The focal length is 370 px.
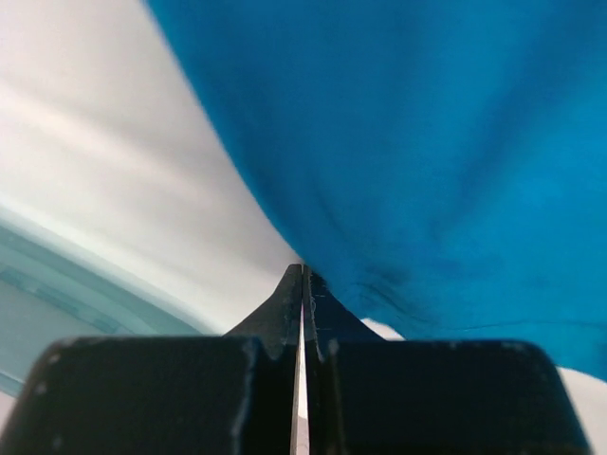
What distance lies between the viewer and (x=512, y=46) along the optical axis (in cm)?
8.0

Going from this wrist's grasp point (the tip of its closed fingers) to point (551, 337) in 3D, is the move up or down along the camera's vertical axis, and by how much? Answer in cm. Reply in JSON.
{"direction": "down", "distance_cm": 2.2}

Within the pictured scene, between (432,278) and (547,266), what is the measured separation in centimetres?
3.7

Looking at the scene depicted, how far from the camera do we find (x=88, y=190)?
0.552 ft

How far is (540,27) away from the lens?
0.076m

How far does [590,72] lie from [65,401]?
0.106 m

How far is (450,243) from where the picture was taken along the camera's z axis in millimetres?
124

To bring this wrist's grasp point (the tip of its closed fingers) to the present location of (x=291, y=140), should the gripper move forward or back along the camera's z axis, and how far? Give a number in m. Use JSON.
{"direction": "back", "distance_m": 0.037}

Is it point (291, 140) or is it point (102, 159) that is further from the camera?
point (102, 159)

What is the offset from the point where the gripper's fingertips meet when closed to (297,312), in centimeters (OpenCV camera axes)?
(-0.1, 0.4, -4.9)

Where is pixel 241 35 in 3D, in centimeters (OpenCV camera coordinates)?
(-1.7, -5.0, 9.4)

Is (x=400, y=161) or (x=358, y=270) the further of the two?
(x=358, y=270)

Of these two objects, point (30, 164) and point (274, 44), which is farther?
point (30, 164)

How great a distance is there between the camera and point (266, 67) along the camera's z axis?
99 mm

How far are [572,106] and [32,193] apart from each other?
0.758 ft

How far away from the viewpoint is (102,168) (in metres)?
0.151

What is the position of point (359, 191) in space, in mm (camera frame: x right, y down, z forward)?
(17, -13, 120)

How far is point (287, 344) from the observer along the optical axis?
0.074 m

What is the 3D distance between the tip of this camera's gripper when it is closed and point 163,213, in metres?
0.066

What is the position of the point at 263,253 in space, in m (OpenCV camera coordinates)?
(-0.018, 0.010, 0.156)

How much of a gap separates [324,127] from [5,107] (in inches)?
5.11

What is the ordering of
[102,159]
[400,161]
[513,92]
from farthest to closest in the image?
[102,159] → [400,161] → [513,92]

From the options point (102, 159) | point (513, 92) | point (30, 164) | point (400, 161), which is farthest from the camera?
point (30, 164)

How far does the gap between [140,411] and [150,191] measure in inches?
5.29

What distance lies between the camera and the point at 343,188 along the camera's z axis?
0.120 m

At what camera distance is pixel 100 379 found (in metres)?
0.032

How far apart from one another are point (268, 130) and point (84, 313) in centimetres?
27.9
